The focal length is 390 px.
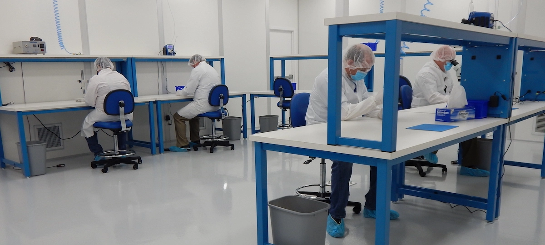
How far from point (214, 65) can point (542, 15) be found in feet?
15.6

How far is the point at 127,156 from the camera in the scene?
441cm

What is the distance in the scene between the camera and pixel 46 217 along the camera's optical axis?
2.84 metres

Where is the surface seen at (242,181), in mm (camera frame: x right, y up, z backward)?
(-284, -555, -3660)

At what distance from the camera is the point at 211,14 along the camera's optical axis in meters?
6.30

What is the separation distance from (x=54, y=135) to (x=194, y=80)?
181 centimetres

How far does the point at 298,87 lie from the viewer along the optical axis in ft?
26.9

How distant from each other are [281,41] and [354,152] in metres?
6.29

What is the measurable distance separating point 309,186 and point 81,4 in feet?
11.9

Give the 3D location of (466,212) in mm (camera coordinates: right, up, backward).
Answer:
(1413, -654, -2836)

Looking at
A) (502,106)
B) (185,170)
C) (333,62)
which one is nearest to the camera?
(333,62)

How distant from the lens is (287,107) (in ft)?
18.1

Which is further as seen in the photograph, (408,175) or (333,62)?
(408,175)

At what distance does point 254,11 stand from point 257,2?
19 centimetres

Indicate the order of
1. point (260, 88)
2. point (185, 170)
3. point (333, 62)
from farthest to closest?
point (260, 88)
point (185, 170)
point (333, 62)

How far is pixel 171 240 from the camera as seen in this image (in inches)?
94.9

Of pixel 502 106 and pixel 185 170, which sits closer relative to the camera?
pixel 502 106

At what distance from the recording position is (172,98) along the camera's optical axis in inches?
194

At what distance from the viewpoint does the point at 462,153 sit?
3842 millimetres

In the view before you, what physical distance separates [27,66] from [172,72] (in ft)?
6.33

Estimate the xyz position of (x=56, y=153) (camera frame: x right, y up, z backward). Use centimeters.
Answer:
(-265, -38, -479)

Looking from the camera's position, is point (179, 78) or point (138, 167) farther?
point (179, 78)

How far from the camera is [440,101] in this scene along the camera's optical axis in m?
3.65
